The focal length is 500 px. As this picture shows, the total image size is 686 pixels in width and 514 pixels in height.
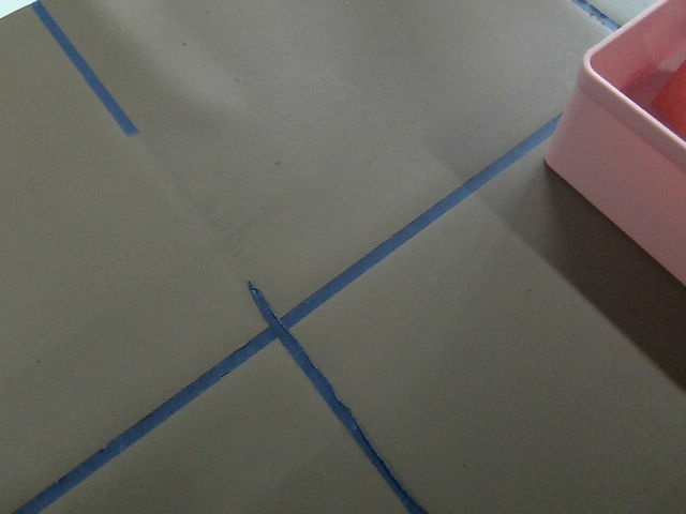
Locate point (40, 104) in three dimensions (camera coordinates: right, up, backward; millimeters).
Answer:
(-258, 133, -423)

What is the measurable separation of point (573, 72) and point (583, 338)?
0.237m

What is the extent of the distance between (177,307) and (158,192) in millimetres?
98

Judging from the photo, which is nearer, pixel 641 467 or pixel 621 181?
pixel 641 467

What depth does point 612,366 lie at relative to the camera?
33.2cm

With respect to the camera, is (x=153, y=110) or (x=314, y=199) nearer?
(x=314, y=199)

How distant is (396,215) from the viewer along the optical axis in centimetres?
37.8

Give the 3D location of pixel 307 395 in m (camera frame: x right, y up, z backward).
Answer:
(-0.024, -0.090, -0.328)

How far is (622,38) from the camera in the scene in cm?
31.4

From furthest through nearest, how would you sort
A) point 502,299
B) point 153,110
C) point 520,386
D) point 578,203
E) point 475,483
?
point 153,110 > point 578,203 > point 502,299 > point 520,386 > point 475,483

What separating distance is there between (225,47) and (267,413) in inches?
12.53

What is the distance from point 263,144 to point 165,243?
111 millimetres

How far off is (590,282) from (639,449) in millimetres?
112

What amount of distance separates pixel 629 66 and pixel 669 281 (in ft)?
0.529

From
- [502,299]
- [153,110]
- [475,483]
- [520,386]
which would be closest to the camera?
[475,483]

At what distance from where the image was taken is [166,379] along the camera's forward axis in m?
0.334

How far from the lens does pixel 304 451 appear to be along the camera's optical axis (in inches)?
12.42

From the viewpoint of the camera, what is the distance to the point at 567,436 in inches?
12.47

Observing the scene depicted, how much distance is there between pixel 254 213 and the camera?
1.249 feet

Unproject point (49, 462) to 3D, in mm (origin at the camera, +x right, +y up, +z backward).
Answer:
(-186, -129, -315)

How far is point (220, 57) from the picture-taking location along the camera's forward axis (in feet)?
1.445

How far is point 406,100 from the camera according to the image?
0.421m

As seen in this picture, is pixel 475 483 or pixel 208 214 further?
pixel 208 214
